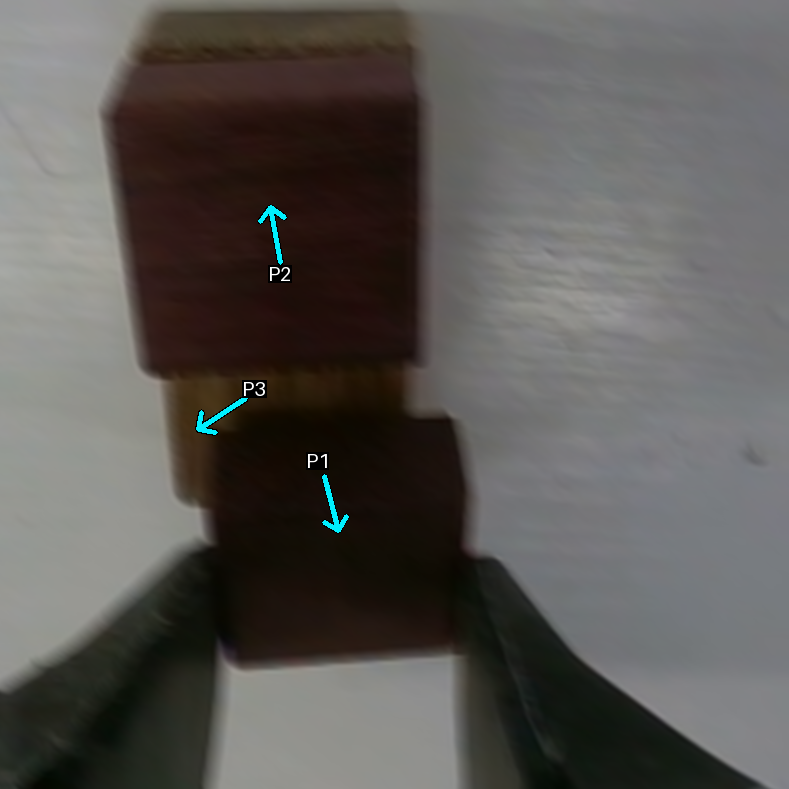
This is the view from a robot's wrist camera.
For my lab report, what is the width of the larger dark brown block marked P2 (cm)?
roughly 2.9 centimeters
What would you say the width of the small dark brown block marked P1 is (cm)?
That'd be about 2.9 centimeters.
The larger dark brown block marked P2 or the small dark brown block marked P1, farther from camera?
The small dark brown block, it's more distant.
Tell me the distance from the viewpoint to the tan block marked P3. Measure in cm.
About 14.6 centimeters.
